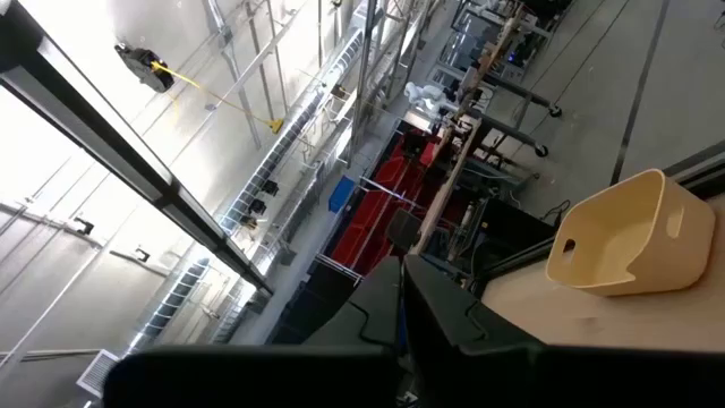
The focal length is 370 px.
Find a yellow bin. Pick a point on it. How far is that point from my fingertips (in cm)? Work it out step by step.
Where the fingertips would meet: pixel (400, 268), depth ≈ 10.9 cm
Yellow bin: pixel (632, 239), depth ≈ 40.4 cm
Forward = object depth - fingertip depth = 40.4 - 10.9 = 29.5 cm
Right of the fingertips ≈ 28.6 cm
Down from the fingertips ≈ 1.9 cm
Distance = √(forward² + right² + down²) = √(29.5² + 28.6² + 1.9²) = 41.1 cm
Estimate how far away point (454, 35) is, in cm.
429.7
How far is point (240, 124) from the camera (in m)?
3.481
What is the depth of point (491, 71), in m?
3.972
